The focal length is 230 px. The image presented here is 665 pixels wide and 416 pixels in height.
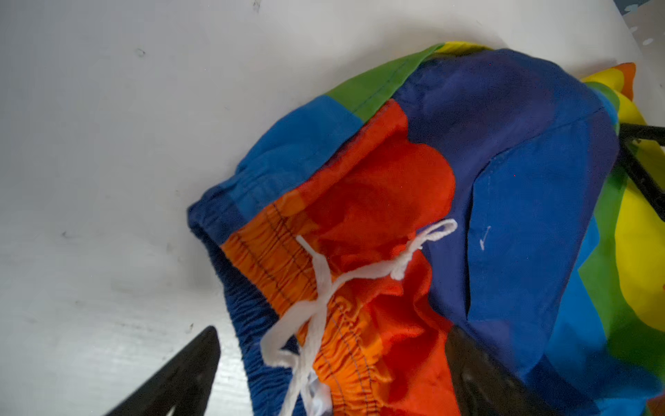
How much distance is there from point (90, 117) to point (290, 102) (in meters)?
0.086

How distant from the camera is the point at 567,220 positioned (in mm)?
175

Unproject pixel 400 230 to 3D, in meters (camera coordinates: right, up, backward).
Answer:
(0.034, -0.013, -0.115)

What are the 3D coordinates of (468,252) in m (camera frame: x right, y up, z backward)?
(0.096, -0.033, -0.163)

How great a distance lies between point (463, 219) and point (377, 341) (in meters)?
0.096

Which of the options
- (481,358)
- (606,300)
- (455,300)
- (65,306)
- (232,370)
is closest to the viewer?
(481,358)

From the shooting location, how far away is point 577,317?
0.725 ft

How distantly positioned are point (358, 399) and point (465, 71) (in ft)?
0.588

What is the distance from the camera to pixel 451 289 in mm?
162

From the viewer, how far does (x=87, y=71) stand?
0.096 meters

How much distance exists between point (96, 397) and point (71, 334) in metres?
0.029

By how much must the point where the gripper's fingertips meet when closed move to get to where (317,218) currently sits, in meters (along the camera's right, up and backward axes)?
(-0.006, 0.044, -0.013)

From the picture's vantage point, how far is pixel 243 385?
0.123 metres

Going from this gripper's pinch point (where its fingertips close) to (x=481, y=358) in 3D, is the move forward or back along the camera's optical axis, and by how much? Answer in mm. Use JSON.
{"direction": "back", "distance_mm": 20}

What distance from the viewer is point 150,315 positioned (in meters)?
0.107

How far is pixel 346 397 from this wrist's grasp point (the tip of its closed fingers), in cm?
4.4

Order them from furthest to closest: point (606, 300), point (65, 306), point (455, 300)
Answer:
point (606, 300), point (455, 300), point (65, 306)

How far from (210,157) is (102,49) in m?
0.056

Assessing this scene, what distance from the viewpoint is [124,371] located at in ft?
0.340

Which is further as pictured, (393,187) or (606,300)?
(606,300)

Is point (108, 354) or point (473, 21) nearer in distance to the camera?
point (108, 354)

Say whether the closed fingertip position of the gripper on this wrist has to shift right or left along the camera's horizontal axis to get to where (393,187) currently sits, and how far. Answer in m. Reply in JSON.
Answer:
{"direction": "right", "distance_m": 0.032}

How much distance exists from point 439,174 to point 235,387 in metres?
0.148

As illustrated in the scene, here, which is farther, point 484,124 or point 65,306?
point 484,124

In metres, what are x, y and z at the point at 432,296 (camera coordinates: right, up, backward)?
(0.068, -0.059, -0.158)

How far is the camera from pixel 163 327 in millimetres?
109

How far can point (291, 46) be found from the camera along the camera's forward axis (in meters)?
0.126
